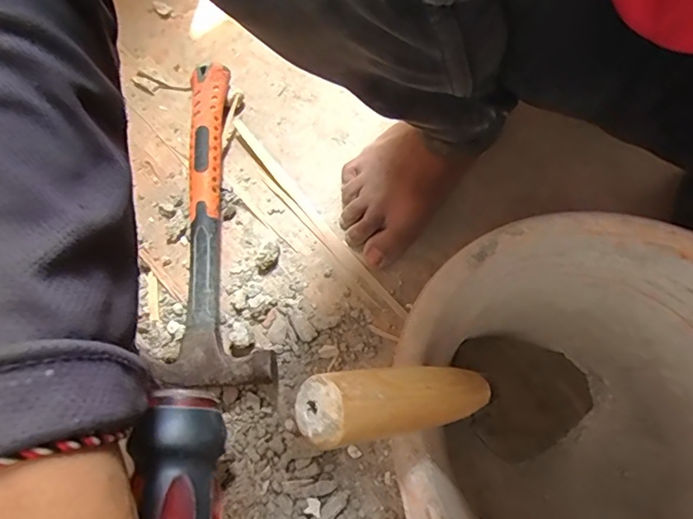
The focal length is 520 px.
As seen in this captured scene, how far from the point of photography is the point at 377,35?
0.192m

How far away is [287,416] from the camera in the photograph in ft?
1.466

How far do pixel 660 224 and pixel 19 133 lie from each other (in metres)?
0.324

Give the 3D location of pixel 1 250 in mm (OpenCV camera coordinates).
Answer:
(-70, -2, 106)

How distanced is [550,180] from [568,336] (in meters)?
0.165

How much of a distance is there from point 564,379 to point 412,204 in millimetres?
195

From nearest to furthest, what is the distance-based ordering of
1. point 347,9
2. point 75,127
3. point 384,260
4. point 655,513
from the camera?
point 75,127 < point 347,9 < point 655,513 < point 384,260

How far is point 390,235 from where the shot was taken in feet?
1.546

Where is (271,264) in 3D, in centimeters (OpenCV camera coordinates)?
(-7.0, 0.5, 47.9)

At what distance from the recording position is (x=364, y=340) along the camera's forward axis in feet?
1.513

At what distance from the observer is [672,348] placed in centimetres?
36.2

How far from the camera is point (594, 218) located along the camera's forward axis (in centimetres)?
31.7

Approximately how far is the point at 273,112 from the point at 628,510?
462mm

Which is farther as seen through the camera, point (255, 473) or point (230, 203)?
point (230, 203)

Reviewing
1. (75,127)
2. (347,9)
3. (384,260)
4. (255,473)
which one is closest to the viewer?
(75,127)

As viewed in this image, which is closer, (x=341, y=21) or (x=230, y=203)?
(x=341, y=21)

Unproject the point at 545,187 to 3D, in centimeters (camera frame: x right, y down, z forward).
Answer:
(19.5, -7.1, 50.9)

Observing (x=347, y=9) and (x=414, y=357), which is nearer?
(x=347, y=9)

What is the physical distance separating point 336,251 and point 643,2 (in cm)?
31.9

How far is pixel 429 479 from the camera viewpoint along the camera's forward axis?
10.69 inches

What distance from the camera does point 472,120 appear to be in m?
0.388

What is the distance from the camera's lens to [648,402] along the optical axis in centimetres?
40.3

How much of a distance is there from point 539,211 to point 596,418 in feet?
0.661
